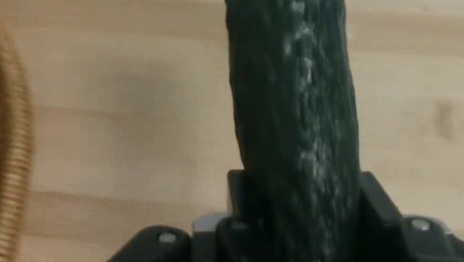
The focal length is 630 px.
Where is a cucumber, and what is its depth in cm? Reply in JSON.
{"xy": [292, 85], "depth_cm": 15.1}
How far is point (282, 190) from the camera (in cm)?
14.9
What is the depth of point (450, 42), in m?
0.35
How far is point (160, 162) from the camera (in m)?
0.35
